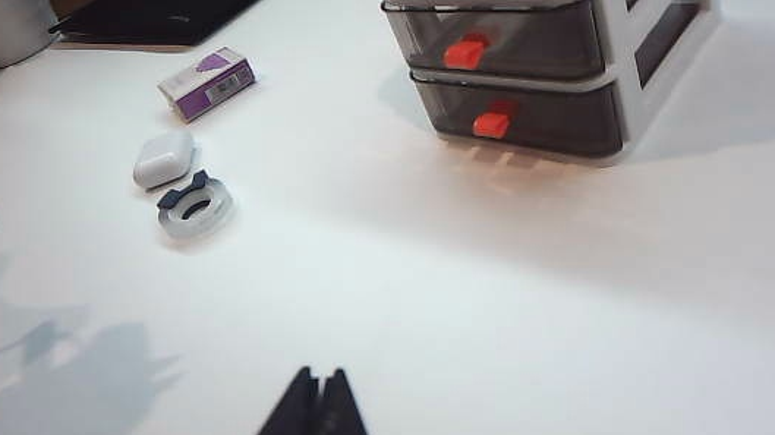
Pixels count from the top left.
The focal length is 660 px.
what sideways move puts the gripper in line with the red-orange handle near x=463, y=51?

4.4 centimetres to the right

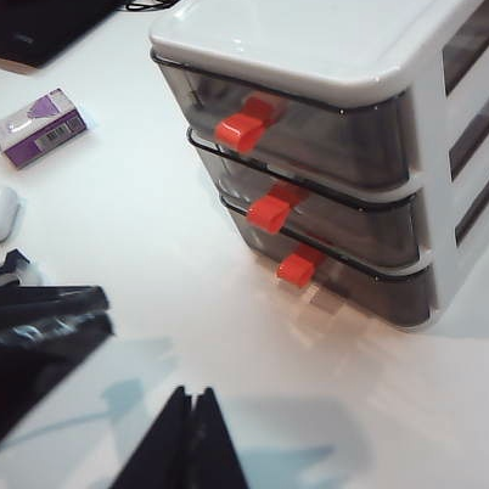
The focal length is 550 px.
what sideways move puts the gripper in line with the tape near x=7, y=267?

16.4 centimetres to the left

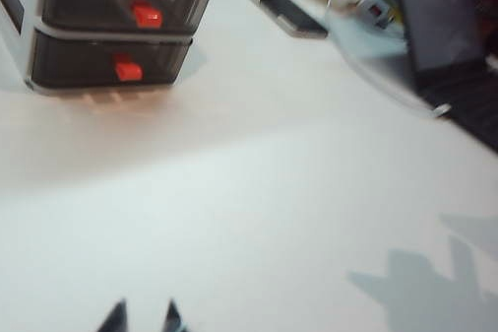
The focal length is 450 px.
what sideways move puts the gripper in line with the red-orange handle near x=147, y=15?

2.4 centimetres to the left

